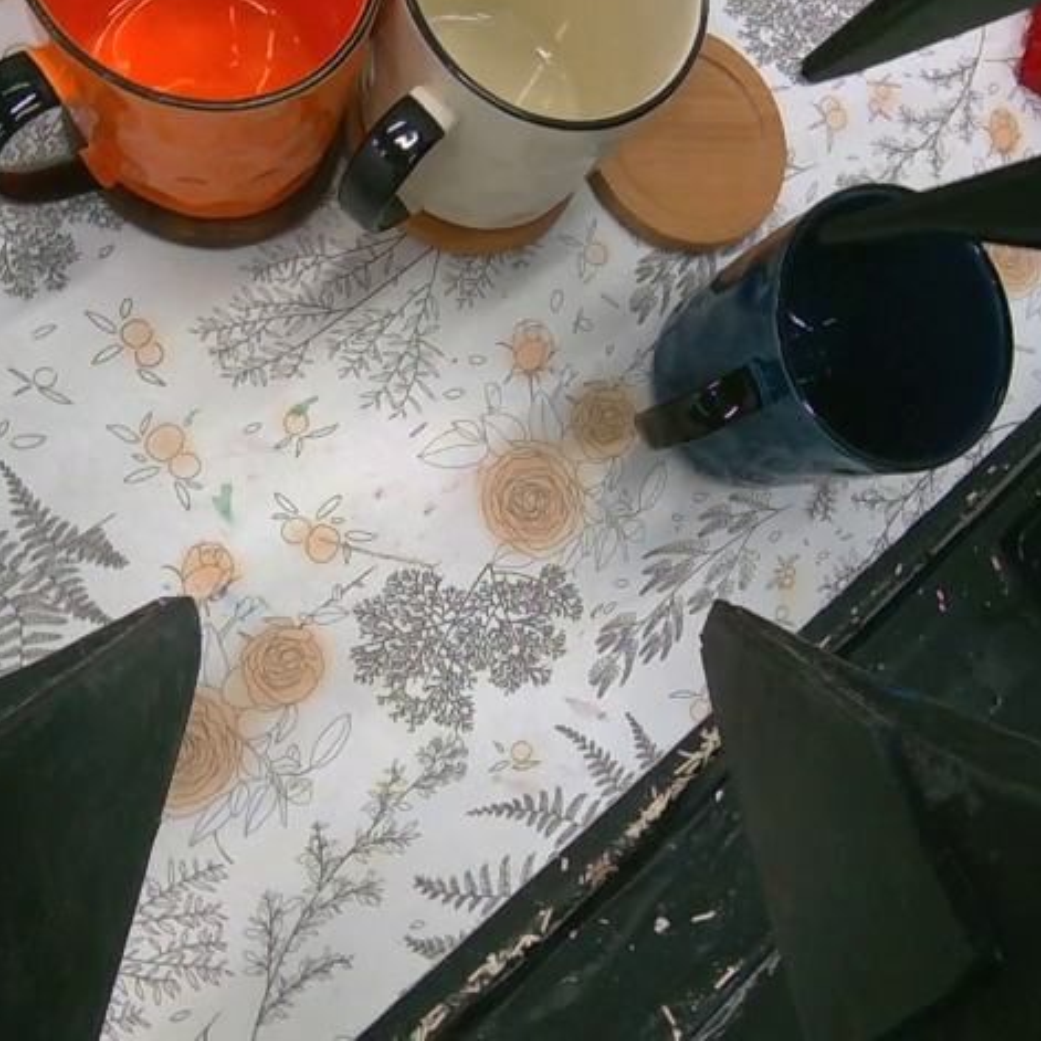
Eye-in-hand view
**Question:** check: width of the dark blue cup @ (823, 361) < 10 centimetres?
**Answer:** Yes

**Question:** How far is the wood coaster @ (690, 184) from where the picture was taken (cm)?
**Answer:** Its depth is about 33.7 centimetres.

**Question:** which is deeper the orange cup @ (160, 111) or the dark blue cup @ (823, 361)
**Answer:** It's the dark blue cup.

